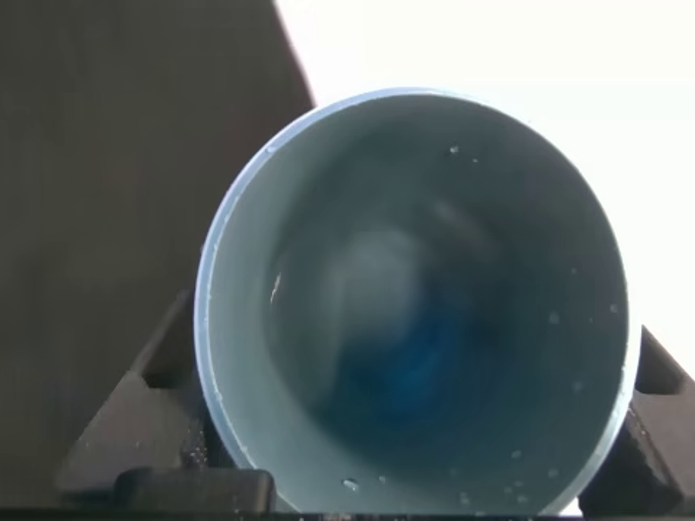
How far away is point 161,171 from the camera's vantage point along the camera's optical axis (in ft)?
1.034

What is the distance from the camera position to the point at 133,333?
306 mm

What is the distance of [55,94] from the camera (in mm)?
264

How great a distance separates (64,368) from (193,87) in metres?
0.200

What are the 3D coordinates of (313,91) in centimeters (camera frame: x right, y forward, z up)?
(-3.0, 42.3, 15.1)

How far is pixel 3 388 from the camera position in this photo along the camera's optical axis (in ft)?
0.825

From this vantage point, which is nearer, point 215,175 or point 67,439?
point 67,439

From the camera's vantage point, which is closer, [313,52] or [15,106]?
[15,106]

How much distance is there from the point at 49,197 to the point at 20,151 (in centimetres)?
2.7

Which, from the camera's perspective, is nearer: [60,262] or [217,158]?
[60,262]

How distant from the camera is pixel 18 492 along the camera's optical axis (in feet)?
0.851

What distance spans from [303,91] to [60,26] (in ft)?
0.634

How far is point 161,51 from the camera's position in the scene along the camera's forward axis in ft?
1.018

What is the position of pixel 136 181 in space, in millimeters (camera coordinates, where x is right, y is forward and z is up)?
(-134, 302, 50)

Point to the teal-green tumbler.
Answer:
(333, 290)

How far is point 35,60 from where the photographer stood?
0.839 feet

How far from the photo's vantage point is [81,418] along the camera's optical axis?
283 mm

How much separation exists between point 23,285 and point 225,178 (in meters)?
0.149
